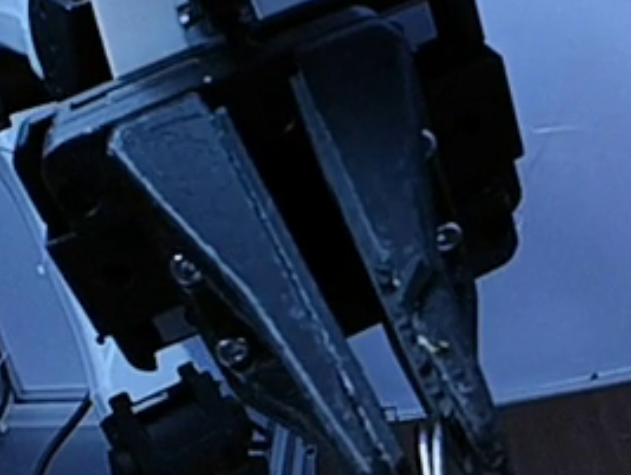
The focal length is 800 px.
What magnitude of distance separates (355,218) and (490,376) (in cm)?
63.7

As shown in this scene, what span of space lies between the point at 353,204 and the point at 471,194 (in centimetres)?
5.7

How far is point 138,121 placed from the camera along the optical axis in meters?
0.137

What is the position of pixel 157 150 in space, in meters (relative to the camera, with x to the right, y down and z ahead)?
(-0.027, -0.014, 0.133)

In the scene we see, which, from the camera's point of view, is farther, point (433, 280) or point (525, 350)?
point (525, 350)

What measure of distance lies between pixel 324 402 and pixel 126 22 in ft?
0.316

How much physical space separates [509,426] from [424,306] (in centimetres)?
54.8

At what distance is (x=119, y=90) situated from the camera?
156 mm

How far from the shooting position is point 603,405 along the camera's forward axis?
62.0cm

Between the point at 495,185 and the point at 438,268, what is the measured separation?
0.198 ft

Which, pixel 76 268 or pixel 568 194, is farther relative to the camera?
pixel 568 194

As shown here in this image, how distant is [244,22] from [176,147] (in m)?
0.038

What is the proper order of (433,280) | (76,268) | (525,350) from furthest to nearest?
(525,350), (76,268), (433,280)

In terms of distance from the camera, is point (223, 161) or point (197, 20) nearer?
point (223, 161)

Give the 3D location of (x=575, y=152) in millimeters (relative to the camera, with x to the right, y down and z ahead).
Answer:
(213, -68, 633)

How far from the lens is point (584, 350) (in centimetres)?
70.7

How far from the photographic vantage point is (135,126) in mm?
137

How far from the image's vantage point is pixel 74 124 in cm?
14.5

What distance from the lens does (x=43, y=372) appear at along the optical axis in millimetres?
754

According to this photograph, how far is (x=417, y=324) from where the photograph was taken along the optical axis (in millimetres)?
109

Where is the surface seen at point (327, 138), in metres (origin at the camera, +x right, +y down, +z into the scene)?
(0.002, -0.016, 0.129)

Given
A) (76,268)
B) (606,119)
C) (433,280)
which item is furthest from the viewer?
(606,119)

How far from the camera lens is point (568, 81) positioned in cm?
60.9
